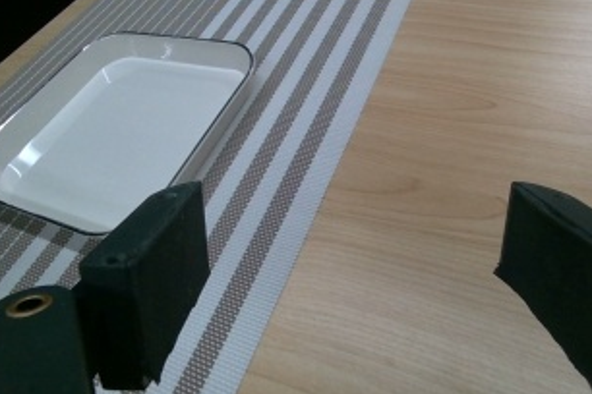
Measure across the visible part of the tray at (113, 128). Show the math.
True size ~ 15.8 cm
Opposite edges: (25, 210), (209, 39)
Size in the image = sqrt((209 - 25)**2 + (210 - 39)**2) = 251 px
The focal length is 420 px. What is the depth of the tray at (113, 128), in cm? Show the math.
Distance from the camera = focal length * true size / size in the image = 420 * 15.8 / 251 = 26.4 cm
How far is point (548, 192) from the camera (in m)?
0.086
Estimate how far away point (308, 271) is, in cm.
19.0
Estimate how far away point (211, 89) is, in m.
0.281
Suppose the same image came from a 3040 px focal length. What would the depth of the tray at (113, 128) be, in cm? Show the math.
Distance from the camera = focal length * true size / size in the image = 3040 * 15.8 / 251 = 191.4 cm
